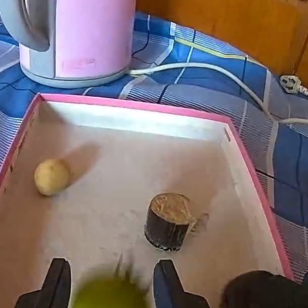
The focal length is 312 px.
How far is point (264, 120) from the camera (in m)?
0.322
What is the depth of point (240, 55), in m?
0.443
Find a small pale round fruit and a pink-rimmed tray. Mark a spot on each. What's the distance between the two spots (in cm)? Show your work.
Small pale round fruit: at (52, 176), depth ≈ 21.6 cm
Pink-rimmed tray: at (254, 185), depth ≈ 22.4 cm
Gap across the image ≈ 15.2 cm
Depth gap = 22.4 - 21.6 = 0.8 cm
Distance = sqrt(gap across the image^2 + depth gap^2) = sqrt(15.2^2 + 0.8^2) = 15.2 cm
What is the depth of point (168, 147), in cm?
28.1
